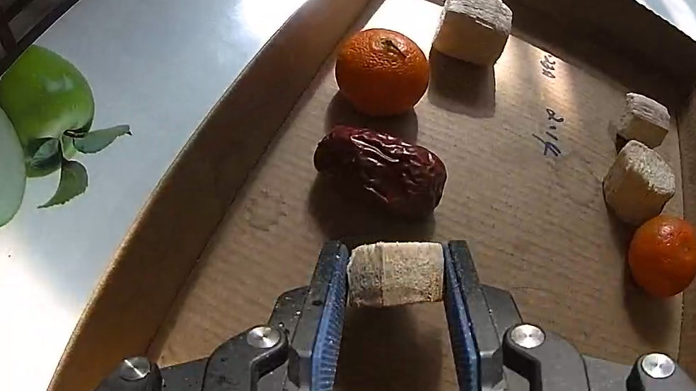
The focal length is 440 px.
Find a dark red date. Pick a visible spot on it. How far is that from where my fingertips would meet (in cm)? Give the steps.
Where the fingertips would meet: at (394, 252), depth ≈ 13.1 cm
Dark red date: at (402, 174), depth ≈ 13.5 cm
Ahead = object depth − fingertip depth = 13.5 − 13.1 = 0.4 cm
Right of the fingertips ≈ 0.3 cm
Down from the fingertips ≈ -2.4 cm
Distance = √(ahead² + right² + down²) = √(0.4² + 0.3² + (-2.4)²) = 2.5 cm
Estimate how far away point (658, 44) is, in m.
0.225
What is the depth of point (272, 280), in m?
0.130
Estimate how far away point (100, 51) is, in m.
0.146
